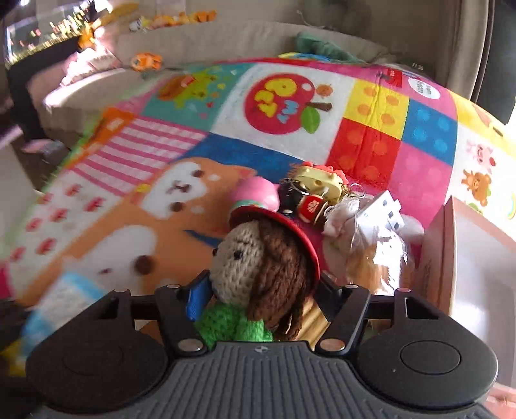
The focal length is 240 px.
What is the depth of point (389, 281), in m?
0.16
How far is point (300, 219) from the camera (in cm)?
25.4
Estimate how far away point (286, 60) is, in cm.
41.1
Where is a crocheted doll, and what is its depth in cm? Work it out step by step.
Location: (264, 271)
Edges: (210, 271), (308, 295)
Size in pixels = √((308 - 210)² + (295 - 271)²) = 101 px
True size ≈ 5.2 cm
Depth = focal length × true size / size in pixels = 240 × 5.2 / 101 = 12.4 cm
